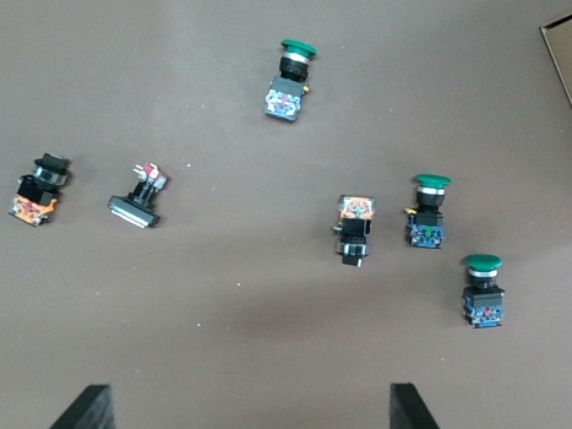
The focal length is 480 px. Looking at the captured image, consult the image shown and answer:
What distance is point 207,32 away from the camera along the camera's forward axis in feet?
1.675

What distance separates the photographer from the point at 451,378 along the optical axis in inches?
22.02

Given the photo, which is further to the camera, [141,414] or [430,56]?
[141,414]

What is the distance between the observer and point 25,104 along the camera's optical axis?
1.695ft

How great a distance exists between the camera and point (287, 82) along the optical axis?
0.493 m

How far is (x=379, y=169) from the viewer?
1.738ft

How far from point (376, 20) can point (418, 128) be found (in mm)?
123

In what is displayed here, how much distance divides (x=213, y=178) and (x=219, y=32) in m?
0.155

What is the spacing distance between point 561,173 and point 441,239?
0.528 feet

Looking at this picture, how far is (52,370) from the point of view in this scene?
0.553m

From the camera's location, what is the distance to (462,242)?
1.774ft

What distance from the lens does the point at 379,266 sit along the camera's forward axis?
1.780 feet

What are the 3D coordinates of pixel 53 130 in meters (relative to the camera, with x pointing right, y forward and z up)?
(-0.256, 0.520, 0.092)

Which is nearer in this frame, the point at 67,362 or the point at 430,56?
the point at 430,56

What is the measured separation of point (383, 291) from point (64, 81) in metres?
0.424

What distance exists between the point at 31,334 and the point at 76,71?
30.5cm

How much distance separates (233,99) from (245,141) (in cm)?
4.6

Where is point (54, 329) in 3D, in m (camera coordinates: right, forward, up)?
(-0.271, 0.547, -0.134)

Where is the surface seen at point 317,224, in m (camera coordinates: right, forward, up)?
(0.036, 0.536, -0.012)

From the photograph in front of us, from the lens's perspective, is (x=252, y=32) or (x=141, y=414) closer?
(x=252, y=32)

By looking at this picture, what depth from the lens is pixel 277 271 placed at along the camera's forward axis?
54.2 cm
